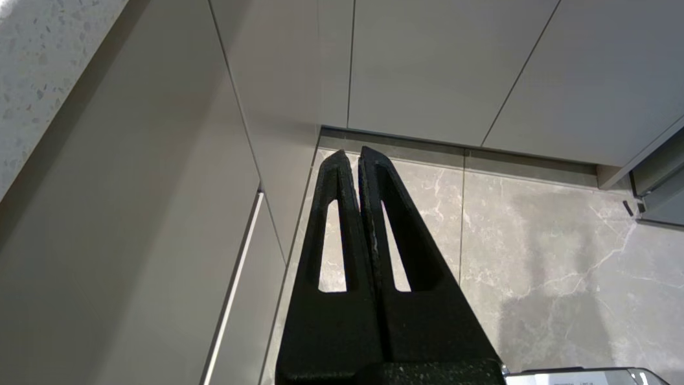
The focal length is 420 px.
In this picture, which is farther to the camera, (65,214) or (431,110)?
(431,110)

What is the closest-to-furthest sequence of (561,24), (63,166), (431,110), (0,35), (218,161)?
(0,35) → (63,166) → (218,161) → (561,24) → (431,110)

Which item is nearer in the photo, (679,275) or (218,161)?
(218,161)

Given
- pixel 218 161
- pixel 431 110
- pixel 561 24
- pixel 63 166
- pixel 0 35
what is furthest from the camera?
pixel 431 110

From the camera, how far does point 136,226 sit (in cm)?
25.6

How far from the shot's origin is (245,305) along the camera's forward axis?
1.861 feet

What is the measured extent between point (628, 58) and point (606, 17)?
3.98 inches

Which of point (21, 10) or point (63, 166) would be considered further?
point (63, 166)

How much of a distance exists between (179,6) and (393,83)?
0.617 meters

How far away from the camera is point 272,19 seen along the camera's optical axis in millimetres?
460

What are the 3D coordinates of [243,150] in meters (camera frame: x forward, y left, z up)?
(0.456, 0.110, 0.047)

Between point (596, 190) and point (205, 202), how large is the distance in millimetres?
983

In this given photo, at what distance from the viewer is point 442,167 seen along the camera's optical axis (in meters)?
1.028

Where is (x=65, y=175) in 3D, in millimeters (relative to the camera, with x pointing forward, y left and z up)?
(183, 128, 8)

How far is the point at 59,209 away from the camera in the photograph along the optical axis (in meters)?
0.183

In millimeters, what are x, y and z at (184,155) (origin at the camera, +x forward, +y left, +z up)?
(314, 122, 28)

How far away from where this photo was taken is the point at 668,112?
31.74 inches

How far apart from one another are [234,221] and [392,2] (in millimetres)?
450

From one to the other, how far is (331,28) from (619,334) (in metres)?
0.835

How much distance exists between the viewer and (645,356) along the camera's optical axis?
34.60 inches

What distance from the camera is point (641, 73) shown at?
738mm

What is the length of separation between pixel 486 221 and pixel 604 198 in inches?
11.84

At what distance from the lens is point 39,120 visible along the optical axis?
140 millimetres
